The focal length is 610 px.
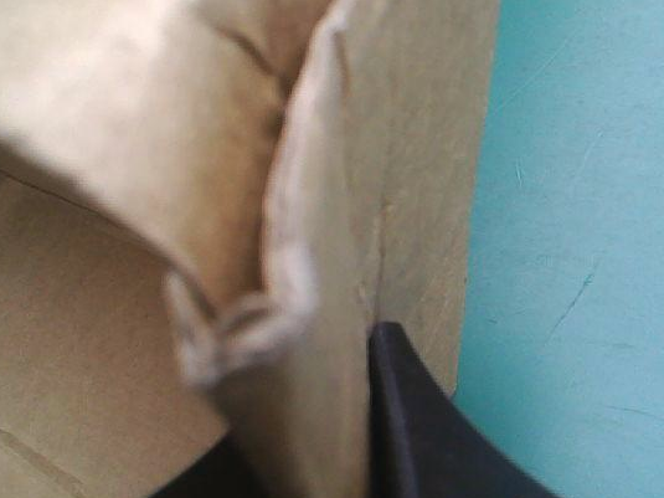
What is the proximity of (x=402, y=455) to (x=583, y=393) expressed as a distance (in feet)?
0.390

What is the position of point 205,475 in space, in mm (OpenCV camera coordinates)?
(-14, 26, 73)

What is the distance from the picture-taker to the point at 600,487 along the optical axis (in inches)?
6.87

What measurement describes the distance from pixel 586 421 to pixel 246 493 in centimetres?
13.7

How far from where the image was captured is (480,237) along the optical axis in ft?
0.625

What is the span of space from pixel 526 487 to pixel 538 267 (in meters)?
0.121

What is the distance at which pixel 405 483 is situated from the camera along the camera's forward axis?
0.232 feet

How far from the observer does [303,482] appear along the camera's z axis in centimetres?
7.1

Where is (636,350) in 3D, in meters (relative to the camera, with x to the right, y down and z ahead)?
(0.084, 0.028, 0.172)

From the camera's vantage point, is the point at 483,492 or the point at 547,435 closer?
the point at 483,492

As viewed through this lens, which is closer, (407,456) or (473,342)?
(407,456)

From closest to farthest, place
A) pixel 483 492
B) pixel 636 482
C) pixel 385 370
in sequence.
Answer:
pixel 483 492 → pixel 385 370 → pixel 636 482

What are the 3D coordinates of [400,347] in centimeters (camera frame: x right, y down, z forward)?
(1.2, 1.7, 10.8)

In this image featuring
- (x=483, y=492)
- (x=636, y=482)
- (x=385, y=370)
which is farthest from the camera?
(x=636, y=482)

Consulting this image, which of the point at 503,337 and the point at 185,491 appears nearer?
the point at 185,491

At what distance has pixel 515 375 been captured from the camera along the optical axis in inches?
7.28

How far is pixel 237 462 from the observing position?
0.075 meters

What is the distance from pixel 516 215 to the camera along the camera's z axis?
186 mm

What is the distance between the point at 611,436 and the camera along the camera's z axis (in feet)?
0.570

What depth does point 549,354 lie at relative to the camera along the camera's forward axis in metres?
0.181

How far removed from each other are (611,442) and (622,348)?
0.086 ft

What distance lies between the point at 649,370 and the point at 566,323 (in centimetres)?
2.4
